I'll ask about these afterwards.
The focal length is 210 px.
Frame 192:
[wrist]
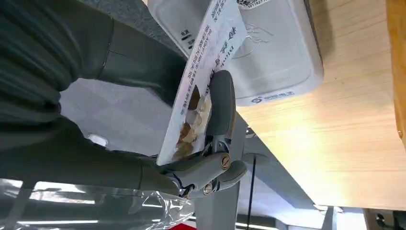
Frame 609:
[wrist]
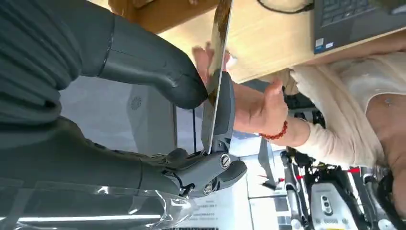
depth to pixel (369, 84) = 65.6cm
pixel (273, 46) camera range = 52.7cm
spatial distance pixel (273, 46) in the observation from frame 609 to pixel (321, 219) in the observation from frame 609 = 153.6cm
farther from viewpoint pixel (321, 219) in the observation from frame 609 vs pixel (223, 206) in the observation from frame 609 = pixel (223, 206) in the observation from frame 609
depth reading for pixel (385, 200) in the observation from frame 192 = 38.6cm
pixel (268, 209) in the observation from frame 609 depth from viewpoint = 530.5cm
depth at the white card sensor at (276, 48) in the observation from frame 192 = 13.3cm
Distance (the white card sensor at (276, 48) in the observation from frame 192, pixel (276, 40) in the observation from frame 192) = 0.6cm
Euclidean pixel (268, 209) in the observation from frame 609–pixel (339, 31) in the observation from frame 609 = 564.6cm
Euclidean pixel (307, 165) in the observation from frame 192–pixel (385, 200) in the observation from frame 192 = 20.0cm
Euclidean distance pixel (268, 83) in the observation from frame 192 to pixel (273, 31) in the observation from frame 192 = 4.6cm
